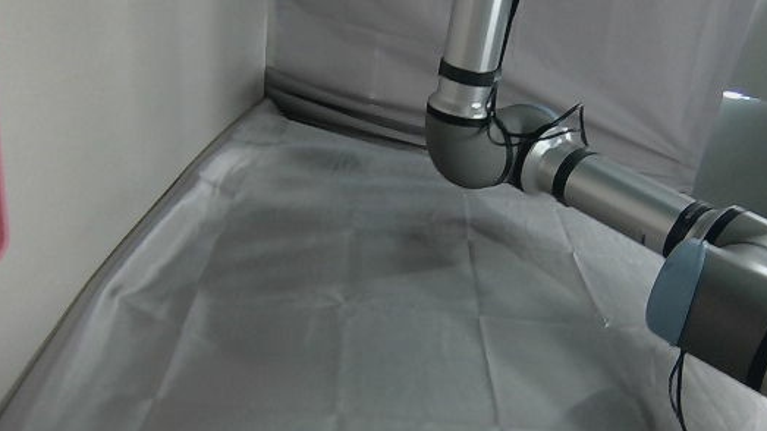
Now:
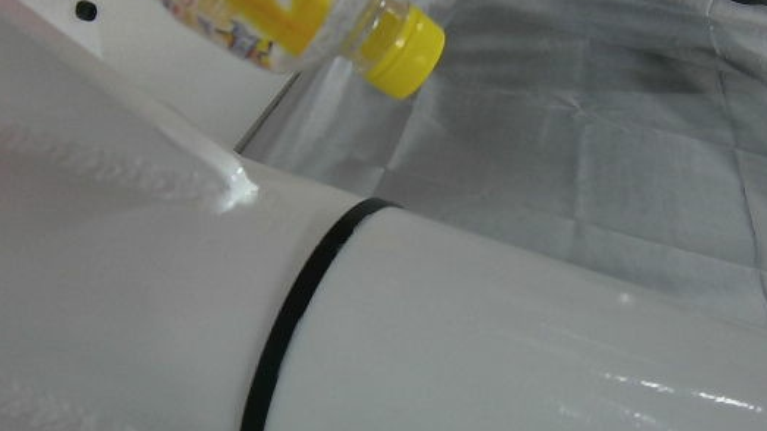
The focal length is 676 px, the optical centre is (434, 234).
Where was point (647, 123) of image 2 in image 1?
[404, 304]
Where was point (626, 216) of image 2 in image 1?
[383, 401]
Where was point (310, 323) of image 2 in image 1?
out of view
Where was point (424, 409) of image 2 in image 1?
out of view
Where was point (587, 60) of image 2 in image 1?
[351, 250]
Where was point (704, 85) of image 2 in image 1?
[455, 257]
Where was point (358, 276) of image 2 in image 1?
out of view
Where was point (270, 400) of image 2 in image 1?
out of view
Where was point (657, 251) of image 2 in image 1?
[411, 430]
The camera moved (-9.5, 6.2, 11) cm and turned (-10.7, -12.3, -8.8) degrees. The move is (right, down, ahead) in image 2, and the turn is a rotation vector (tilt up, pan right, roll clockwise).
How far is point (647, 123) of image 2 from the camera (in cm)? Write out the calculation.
Same point in image 1: (404, 304)
Lens distortion: small
With the camera's turn undone = (404, 304) rotated by (10.7, 12.3, 8.8) degrees = (549, 183)
Shift in x = 549 - 647 = -98 px
Pixels from centre = 549 - 434 = 115 px
Depth = (focal length × move right - pixels from centre × move ahead) / shift = (676 × (-9.5) - 115 × 11) / (-98) = (-6422 - 1265) / (-98) = -7687 / (-98) = 78.4 cm
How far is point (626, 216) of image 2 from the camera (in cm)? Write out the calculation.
Same point in image 1: (383, 401)
Lens distortion: small
With the camera's turn undone = (383, 401) rotated by (10.7, 12.3, 8.8) degrees = (513, 273)
Shift in x = 513 - 626 = -113 px
Pixels from centre = 513 - 434 = 79 px
Depth = (focal length × move right - pixels from centre × move ahead) / shift = (676 × (-9.5) - 79 × 11) / (-113) = (-6422 - 869) / (-113) = -7291 / (-113) = 64.5 cm
